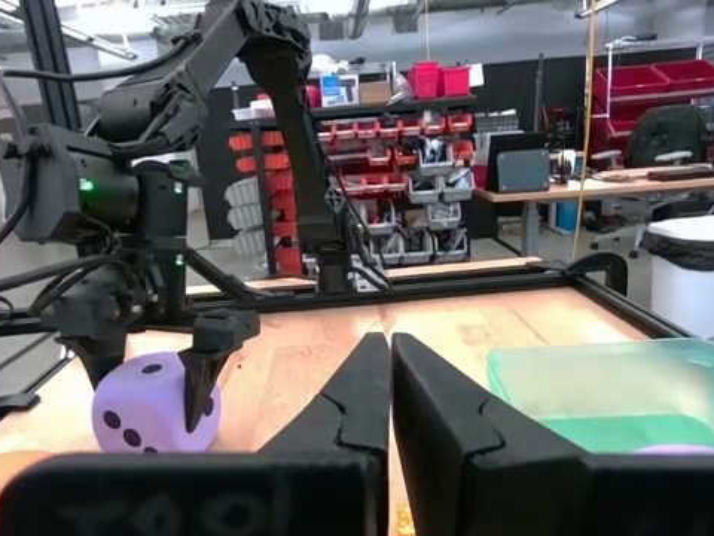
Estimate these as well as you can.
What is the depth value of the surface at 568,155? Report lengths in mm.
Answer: 2511
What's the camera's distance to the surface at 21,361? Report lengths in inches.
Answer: 103.0
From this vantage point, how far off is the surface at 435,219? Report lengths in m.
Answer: 2.328
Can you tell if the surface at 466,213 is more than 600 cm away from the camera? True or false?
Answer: false
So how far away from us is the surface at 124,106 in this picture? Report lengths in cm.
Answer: 38.4
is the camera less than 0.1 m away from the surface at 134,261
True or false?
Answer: false
